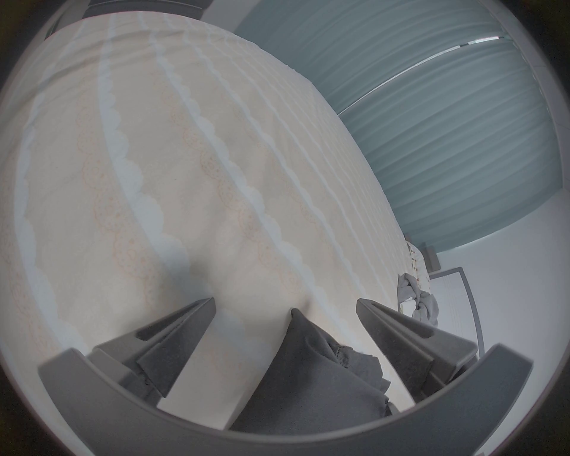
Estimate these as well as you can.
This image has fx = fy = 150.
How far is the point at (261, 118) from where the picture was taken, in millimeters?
About 185 millimeters from the camera.
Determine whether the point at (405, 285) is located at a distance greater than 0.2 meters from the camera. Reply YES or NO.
YES
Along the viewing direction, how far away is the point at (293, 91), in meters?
Approximately 0.364 meters.
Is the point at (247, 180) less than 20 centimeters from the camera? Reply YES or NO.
YES
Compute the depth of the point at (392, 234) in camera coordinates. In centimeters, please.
61.5 centimeters or so.
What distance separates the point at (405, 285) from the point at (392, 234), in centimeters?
The distance is about 28.5 centimeters.
